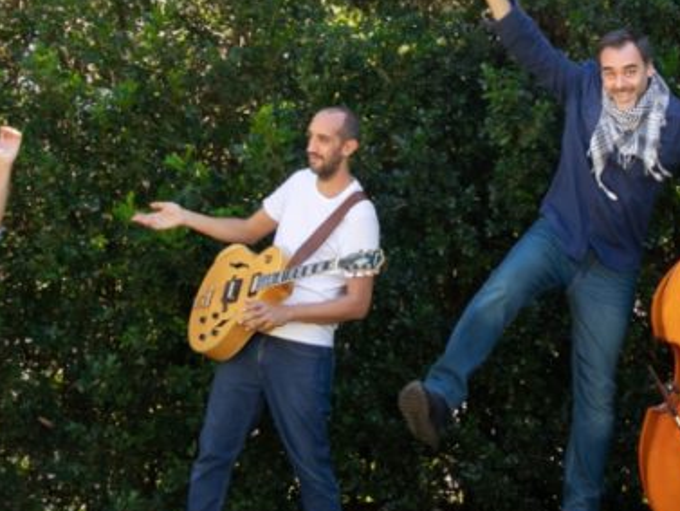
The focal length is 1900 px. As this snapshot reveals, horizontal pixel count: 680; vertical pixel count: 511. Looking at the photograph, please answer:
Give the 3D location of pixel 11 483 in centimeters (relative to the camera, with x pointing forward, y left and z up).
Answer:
(780, 133, -92)

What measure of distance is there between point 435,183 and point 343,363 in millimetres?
817

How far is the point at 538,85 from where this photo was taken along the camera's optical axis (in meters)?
7.32

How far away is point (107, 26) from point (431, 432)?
234 centimetres

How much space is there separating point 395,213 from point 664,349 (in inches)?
49.0

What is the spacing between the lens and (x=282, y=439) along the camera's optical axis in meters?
7.23

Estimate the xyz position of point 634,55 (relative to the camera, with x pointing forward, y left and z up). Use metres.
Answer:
(6.66, -1.04, 0.71)

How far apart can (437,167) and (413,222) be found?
26 centimetres

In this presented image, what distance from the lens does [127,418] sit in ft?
25.4

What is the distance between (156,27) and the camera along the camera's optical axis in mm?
7633

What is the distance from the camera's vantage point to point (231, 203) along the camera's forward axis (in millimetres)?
7458

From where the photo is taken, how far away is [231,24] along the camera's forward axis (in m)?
7.90

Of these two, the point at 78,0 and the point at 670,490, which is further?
the point at 78,0

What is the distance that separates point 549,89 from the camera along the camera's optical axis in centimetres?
711

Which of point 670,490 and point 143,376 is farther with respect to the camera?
point 143,376

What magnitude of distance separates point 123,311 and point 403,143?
130 centimetres

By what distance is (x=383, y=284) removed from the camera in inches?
298

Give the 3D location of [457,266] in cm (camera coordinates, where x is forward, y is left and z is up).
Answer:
(770, -47, -4)

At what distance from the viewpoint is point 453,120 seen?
25.1ft

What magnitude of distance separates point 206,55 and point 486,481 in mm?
2046
